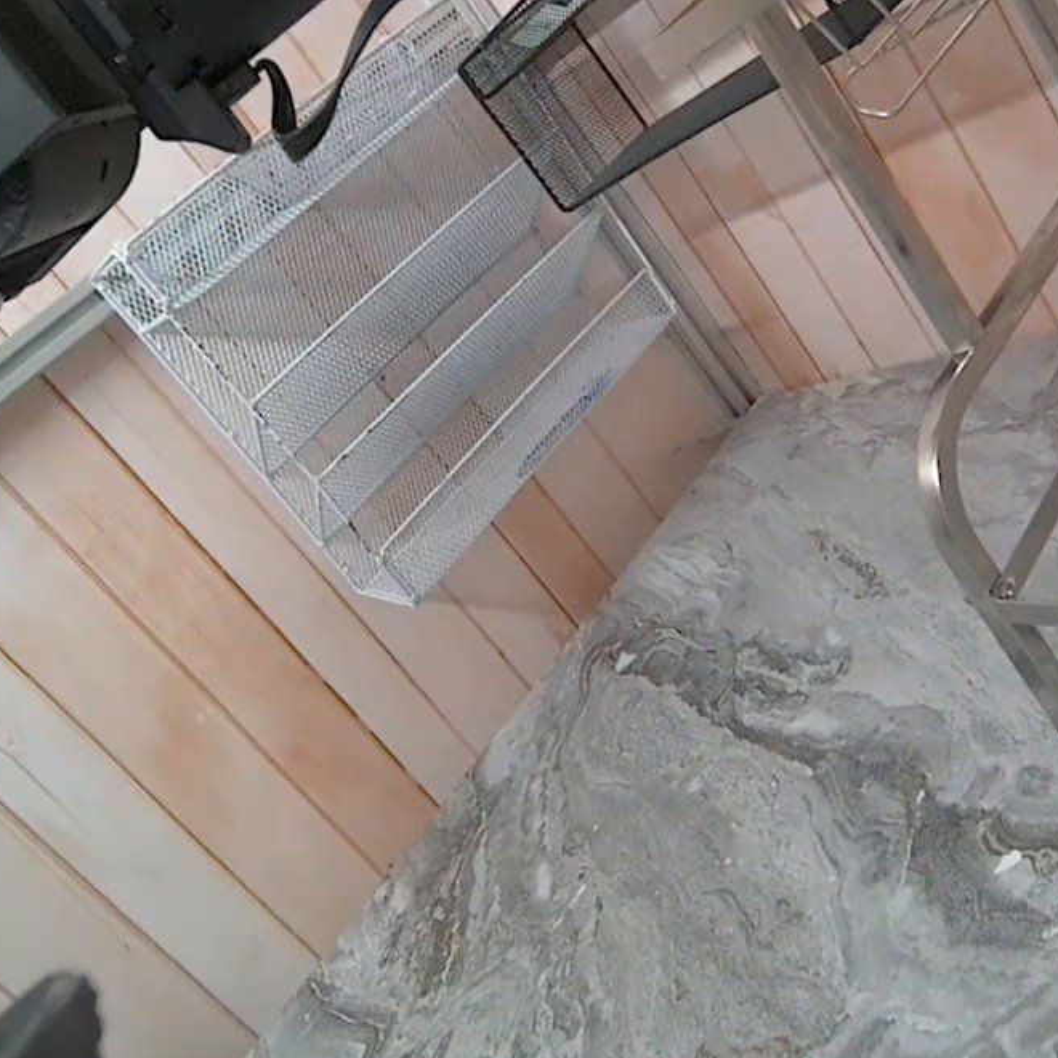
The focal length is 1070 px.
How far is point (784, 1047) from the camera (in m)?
0.452
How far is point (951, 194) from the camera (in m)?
0.785
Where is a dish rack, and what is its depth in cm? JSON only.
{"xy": [367, 297], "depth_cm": 80.8}
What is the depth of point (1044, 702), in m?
0.460
